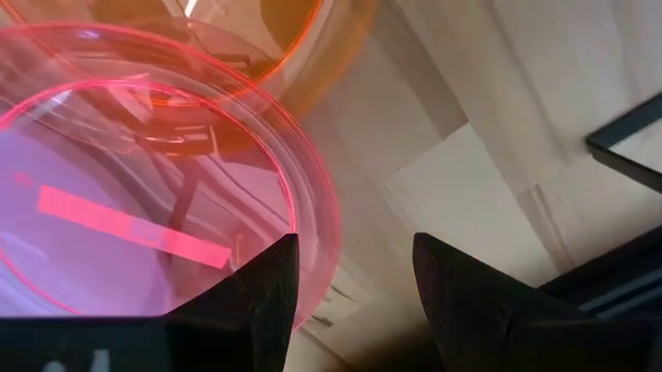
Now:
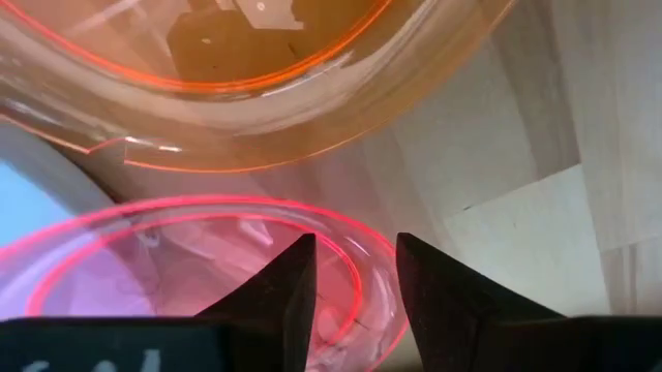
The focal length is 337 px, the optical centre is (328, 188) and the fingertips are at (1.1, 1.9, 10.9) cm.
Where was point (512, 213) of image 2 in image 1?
[434, 169]
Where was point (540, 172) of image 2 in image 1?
[441, 133]
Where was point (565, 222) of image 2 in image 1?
[476, 173]
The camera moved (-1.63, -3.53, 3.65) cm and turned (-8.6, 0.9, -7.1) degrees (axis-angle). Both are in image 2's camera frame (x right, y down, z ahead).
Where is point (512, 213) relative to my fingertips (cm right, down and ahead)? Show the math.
Match in image 1: (434, 169)
Lens distortion: small
Without the rotation = (434, 169) rotated by (8.6, -0.9, 7.1) degrees = (435, 131)
Shift in y = 131 - 213 = -82 px
Pixels from centre = 131 - 188 = -57 px
Depth = (focal length × move down - pixels from centre × move ahead) / shift = (337 × (-3.53) - (-57) × 3.65) / (-82) = (-1189.61 - (-208.05)) / (-82) = -981.56 / (-82) = 12.0 cm
Right of the camera = (x - centre x) × depth / focal length = (512 - 328) × 12.0 / 337 = 6.6 cm
Down from the camera = (y - centre y) × depth / focal length = (213 - 188) × 12.0 / 337 = 0.9 cm
Offset = (right, down, depth) - fingertips = (6.6, 0.9, 12.0) - (1.1, 1.9, 10.9) = (5.5, -1.0, 1.1) cm
Is that point where the fingertips would close? no
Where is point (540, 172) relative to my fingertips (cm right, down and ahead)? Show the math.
Match in image 1: (441, 133)
Lens distortion: small
Without the rotation = (441, 133) rotated by (8.6, -0.9, 7.1) degrees = (448, 95)
Shift in x = 448 - 540 = -92 px
Pixels from centre = 448 - 328 = 120 px
Depth = (focal length × move right - pixels from centre × move ahead) / shift = (337 × (-1.63) - 120 × 3.65) / (-92) = (-549.31 - 438) / (-92) = -987.31 / (-92) = 10.7 cm
Right of the camera = (x - centre x) × depth / focal length = (540 - 328) × 10.7 / 337 = 6.7 cm
Down from the camera = (y - centre y) × depth / focal length = (172 - 188) × 10.7 / 337 = -0.5 cm
Offset = (right, down, depth) - fingertips = (6.7, -0.5, 10.7) - (1.1, 1.9, 10.9) = (5.6, -2.4, -0.2) cm
Is that point where the fingertips would close? no
